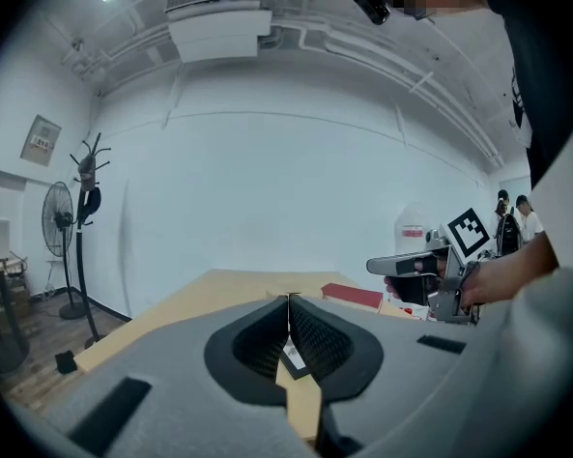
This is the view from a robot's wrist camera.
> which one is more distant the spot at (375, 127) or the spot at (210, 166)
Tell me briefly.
The spot at (375, 127) is further away.
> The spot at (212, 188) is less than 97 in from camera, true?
yes
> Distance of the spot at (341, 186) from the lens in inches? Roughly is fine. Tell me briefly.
I'd estimate 46 in.
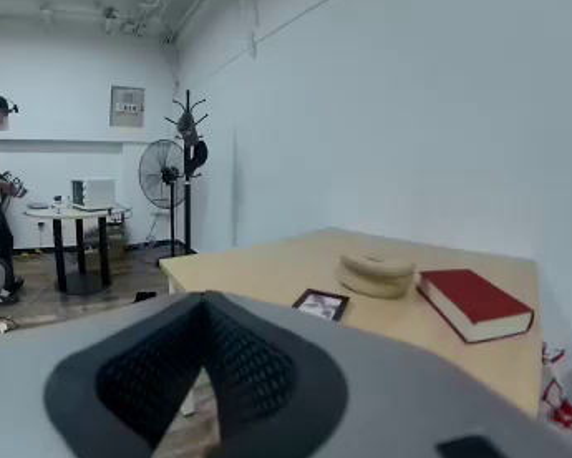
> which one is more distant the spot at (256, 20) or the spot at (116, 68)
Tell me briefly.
The spot at (116, 68) is further away.
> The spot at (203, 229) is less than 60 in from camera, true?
no
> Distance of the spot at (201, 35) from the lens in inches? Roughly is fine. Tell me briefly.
I'd estimate 85 in.
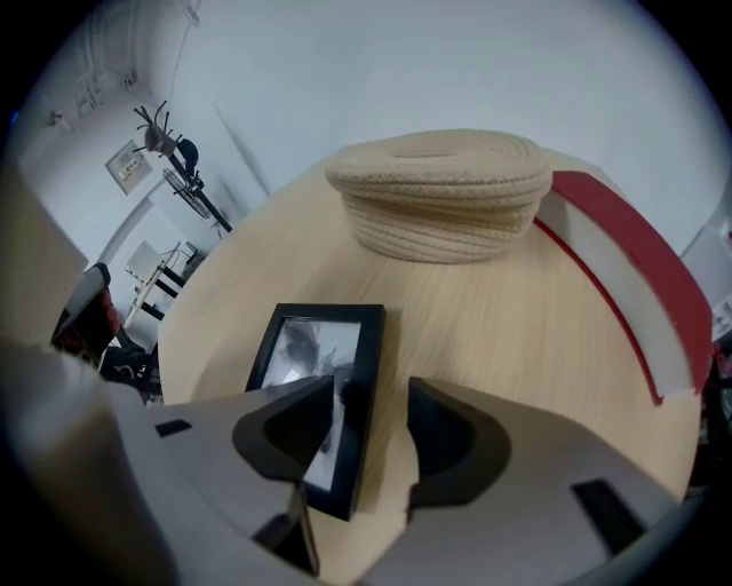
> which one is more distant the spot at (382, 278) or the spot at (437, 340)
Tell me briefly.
The spot at (382, 278) is further away.
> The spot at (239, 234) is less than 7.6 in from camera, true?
no
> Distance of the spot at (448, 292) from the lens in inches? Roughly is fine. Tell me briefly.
I'd estimate 6 in.
